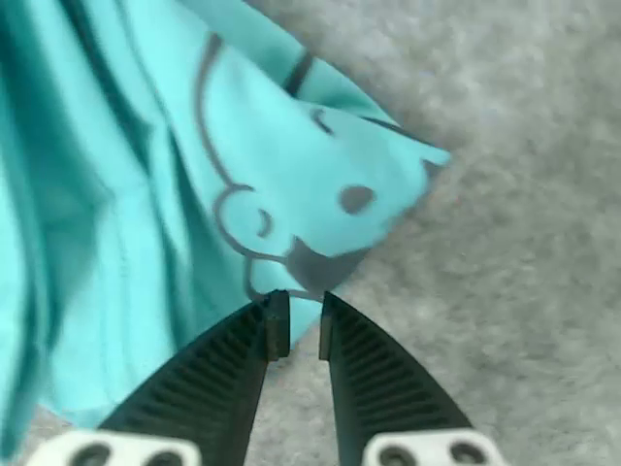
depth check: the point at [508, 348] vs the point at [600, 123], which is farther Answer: point at [508, 348]
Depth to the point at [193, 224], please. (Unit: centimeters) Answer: 13.5
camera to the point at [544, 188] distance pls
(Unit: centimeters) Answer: 14.4
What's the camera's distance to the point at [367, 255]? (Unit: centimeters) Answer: 15.2
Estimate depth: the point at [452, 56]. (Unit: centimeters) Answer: 12.7
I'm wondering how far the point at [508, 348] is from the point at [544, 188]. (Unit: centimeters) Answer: 6.3
